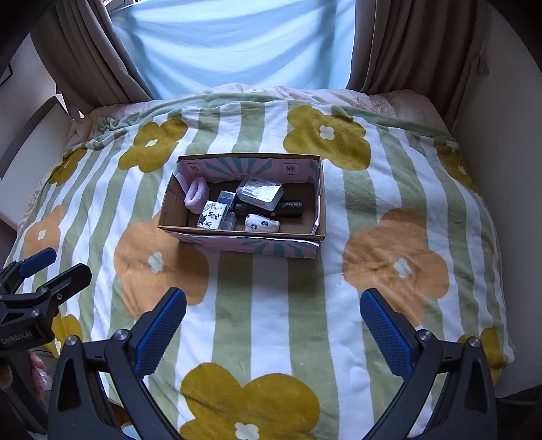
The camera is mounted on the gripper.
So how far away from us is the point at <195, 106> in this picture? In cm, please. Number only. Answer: 60.2
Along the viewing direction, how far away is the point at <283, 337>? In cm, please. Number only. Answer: 35.3
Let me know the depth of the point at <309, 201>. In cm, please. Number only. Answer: 45.5
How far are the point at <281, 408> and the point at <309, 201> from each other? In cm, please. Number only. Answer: 42.3
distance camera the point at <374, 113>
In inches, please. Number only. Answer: 22.7
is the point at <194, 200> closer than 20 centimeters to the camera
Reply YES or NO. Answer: NO
